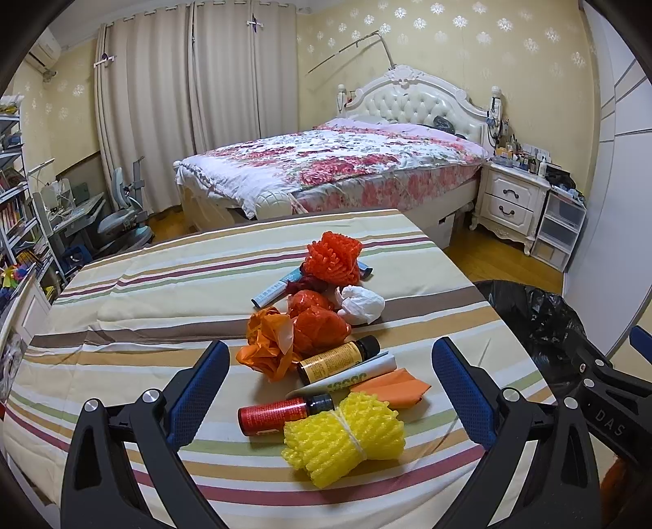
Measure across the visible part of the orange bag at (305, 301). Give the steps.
Actual span ≈ 3.8 cm
Opposite edges: (287, 305), (326, 298)
Apparent span = sqrt((326 - 287)^2 + (305 - 298)^2) = 40 px
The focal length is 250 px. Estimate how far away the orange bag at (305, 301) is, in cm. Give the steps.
Distance from the camera = focal length * actual span / apparent span = 250 * 3.8 / 40 = 23.8 cm
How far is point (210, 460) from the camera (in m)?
0.134
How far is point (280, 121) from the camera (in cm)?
270.4
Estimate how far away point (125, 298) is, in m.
0.291
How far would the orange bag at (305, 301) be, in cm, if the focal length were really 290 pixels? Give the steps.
Distance from the camera = focal length * actual span / apparent span = 290 * 3.8 / 40 = 27.6 cm
